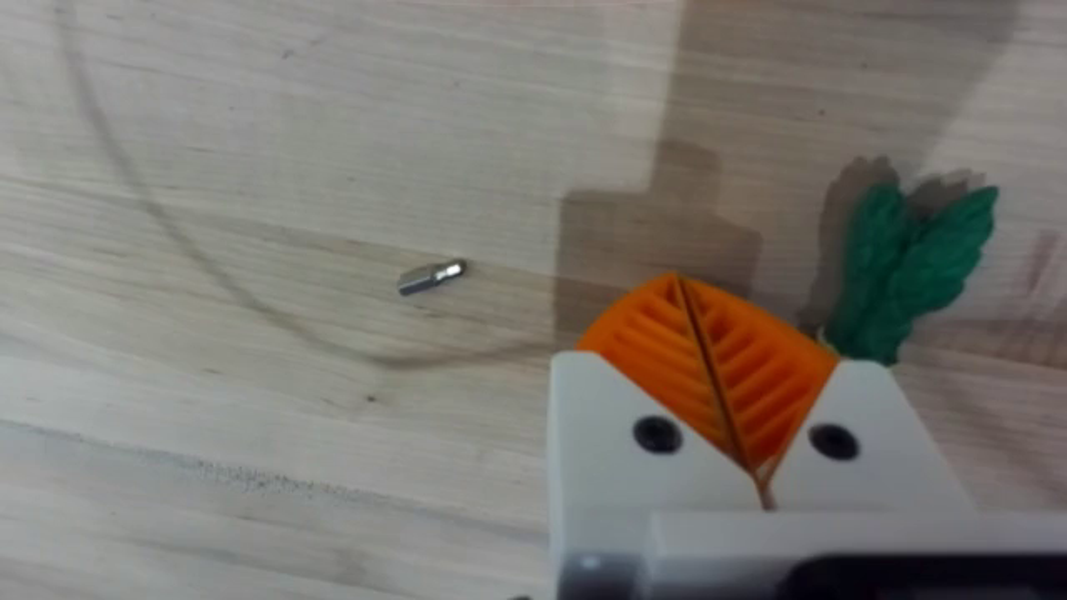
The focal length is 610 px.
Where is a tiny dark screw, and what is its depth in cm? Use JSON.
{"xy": [432, 277], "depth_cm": 19.8}
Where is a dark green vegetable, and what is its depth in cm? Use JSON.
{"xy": [909, 265], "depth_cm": 16.1}
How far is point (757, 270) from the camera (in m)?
0.184
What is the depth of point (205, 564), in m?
0.329
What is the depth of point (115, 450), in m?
0.282
